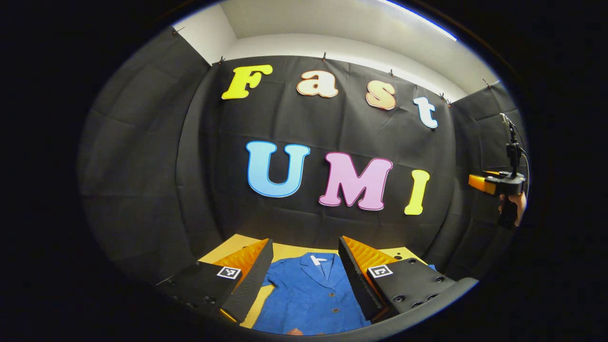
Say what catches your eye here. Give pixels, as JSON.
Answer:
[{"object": "blue garment", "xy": [308, 297]}]

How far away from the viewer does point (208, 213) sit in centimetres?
83.9

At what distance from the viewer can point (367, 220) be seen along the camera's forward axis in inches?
30.95

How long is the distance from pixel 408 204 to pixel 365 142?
51.1 centimetres

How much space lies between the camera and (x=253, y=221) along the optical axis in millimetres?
807

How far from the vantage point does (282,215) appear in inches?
31.24

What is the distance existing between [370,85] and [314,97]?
380mm

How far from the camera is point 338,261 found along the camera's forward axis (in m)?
0.67

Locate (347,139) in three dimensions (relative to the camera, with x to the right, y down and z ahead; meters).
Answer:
(0.225, -0.208, 0.746)

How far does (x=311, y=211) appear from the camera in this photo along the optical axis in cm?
79.2

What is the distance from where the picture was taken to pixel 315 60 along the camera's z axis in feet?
2.46

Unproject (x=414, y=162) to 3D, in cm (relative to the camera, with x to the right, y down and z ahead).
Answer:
(67.6, -8.3, 74.5)

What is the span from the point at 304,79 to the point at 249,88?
1.138 feet

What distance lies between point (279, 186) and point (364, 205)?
0.48 meters

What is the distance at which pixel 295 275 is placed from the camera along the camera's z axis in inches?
20.98
